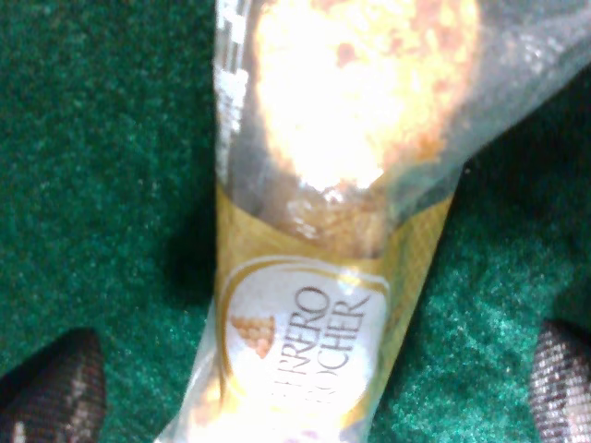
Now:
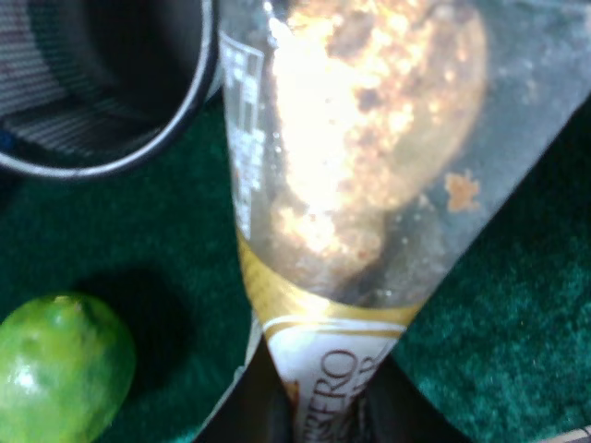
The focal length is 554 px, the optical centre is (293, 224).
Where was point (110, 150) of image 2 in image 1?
out of view
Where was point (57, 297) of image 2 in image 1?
out of view
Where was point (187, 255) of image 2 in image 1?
out of view
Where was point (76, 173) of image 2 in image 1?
out of view
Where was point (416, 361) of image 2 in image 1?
out of view
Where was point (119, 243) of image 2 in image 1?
out of view
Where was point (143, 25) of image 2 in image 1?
out of view
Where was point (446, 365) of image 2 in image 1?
out of view
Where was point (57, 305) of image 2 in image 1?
out of view
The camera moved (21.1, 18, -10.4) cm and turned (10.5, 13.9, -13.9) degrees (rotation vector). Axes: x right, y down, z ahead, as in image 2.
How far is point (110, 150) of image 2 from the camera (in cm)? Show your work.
Same point in image 1: out of view, so can't triangulate
Estimated depth ≈ 17.1 cm
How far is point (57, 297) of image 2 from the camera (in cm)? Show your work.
Same point in image 1: out of view, so can't triangulate
Estimated depth ≈ 24.2 cm
